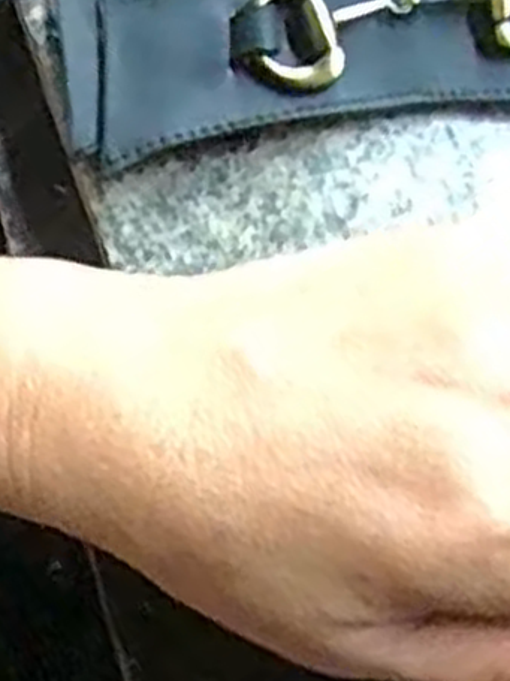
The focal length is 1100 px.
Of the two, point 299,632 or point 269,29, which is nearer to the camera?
point 299,632

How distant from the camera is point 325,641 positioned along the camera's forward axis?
0.651 ft

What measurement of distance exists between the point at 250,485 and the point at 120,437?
0.083 feet

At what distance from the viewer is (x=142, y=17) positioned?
0.249 meters

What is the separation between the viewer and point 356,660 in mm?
202

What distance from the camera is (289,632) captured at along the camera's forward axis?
199 millimetres

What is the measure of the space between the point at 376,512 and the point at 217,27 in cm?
11.9

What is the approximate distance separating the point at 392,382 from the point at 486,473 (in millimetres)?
22

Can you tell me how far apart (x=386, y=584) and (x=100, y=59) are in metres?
0.134

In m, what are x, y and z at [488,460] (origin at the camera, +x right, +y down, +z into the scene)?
(0.038, 0.020, 0.186)

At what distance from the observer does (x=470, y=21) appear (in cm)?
25.8

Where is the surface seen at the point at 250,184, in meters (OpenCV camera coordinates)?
(-0.001, -0.036, 0.256)

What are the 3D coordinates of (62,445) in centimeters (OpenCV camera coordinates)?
(-3.6, 1.9, 20.0)

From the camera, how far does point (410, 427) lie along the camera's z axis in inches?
7.41

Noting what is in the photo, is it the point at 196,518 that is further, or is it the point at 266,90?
the point at 266,90

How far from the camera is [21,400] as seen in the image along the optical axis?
7.89 inches

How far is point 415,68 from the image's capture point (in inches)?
10.11

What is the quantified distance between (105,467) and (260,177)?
0.292 ft

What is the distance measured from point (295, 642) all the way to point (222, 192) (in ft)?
0.346

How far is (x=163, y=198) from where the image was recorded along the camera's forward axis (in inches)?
9.96
